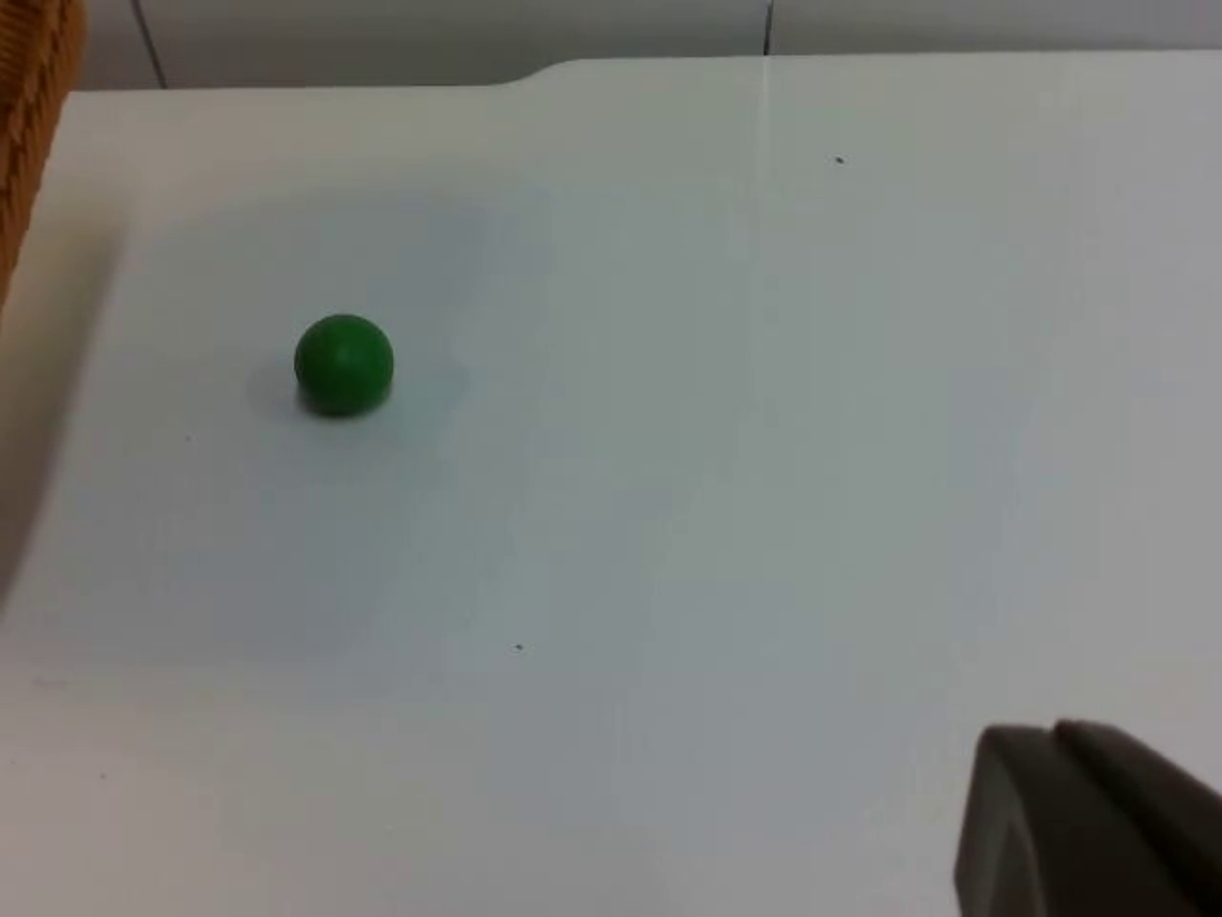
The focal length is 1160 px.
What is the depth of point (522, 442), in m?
0.531
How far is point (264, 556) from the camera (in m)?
0.489
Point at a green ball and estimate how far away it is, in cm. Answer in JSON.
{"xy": [346, 358], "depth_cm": 51.9}
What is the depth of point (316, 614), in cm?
46.9
